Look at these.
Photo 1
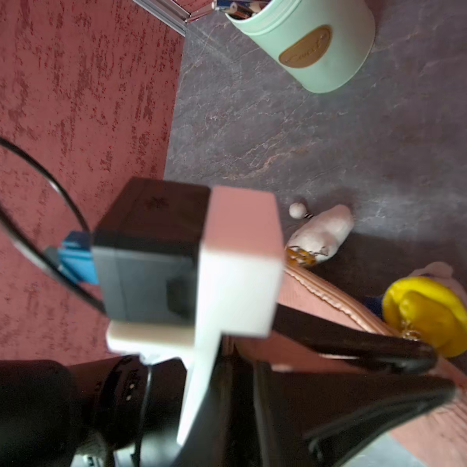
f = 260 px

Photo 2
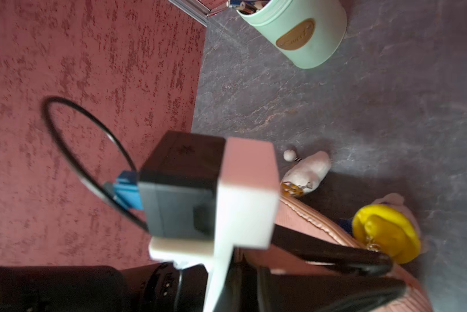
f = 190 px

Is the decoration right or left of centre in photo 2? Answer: right
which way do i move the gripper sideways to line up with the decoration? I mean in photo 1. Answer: right
